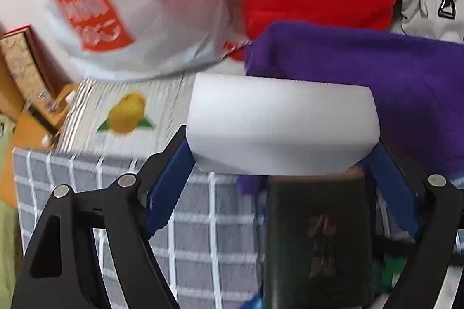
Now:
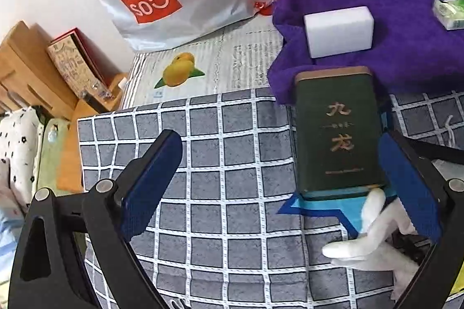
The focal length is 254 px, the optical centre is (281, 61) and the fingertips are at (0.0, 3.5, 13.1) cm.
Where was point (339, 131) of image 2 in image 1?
[321, 251]
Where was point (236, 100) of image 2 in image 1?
[190, 178]
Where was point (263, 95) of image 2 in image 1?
[223, 178]
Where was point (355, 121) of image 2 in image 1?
[341, 241]
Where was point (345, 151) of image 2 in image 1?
[326, 273]
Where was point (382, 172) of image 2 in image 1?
[365, 295]
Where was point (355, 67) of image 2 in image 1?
[347, 172]
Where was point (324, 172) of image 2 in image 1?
[299, 293]
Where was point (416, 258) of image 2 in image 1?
out of view
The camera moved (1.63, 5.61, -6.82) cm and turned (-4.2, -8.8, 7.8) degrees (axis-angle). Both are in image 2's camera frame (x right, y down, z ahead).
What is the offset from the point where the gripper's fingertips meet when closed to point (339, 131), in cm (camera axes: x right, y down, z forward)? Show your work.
Same point in image 1: (321, 251)
Lens distortion: too large to triangulate
Depth by eye ≈ 20.9 cm
Right of the camera ≈ 5.0 cm
Down from the camera ≈ 6.0 cm
Offset = (right, down, depth) − fingertips = (5.0, 6.0, 20.9) − (0.0, 3.5, 13.1) = (5.0, 2.5, 7.8) cm
Between the fingers? no
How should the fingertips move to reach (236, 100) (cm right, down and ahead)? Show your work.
Same point in image 1: (190, 178)
Lens distortion: too large to triangulate
Depth by eye ≈ 30.4 cm
Right of the camera ≈ -5.5 cm
Down from the camera ≈ 4.8 cm
Offset = (right, down, depth) − fingertips = (-5.5, 4.8, 30.4) − (0.0, 3.5, 13.1) = (-5.5, 1.3, 17.3) cm
Between the fingers? no
